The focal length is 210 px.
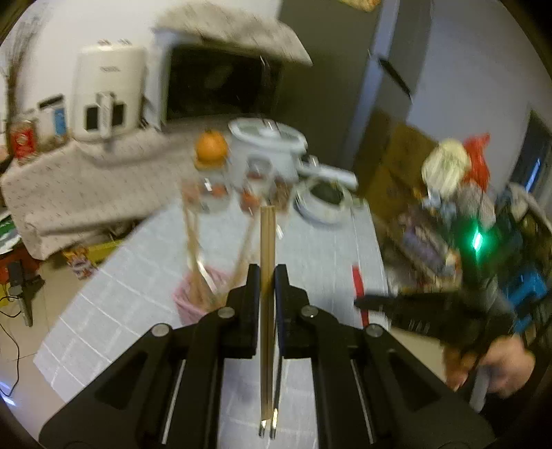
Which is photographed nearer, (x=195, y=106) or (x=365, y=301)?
(x=365, y=301)

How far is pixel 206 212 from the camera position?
53.5 cm

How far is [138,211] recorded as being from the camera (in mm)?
595

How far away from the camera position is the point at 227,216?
541 millimetres

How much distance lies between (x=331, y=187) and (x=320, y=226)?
0.114 m

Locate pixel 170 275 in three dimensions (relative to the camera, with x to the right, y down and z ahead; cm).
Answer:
(-18.4, 11.0, 36.8)

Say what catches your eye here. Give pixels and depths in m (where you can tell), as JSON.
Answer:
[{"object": "pink utensil holder", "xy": [193, 304]}, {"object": "red spoon", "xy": [357, 283]}, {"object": "grey checked tablecloth", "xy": [320, 249], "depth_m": 0.517}]

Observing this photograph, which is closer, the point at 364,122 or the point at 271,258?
the point at 271,258

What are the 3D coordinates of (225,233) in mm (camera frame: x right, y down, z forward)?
(-97, 37, 491)

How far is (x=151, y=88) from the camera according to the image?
48.0 cm

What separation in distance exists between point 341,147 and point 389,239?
1.359ft

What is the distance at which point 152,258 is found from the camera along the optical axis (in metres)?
0.384

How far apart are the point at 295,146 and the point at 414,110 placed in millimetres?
1283

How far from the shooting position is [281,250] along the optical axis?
488 mm

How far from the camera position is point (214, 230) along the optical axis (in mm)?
491

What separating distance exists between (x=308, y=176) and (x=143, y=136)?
540 millimetres

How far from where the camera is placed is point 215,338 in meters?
0.062

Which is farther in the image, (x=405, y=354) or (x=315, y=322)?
(x=315, y=322)
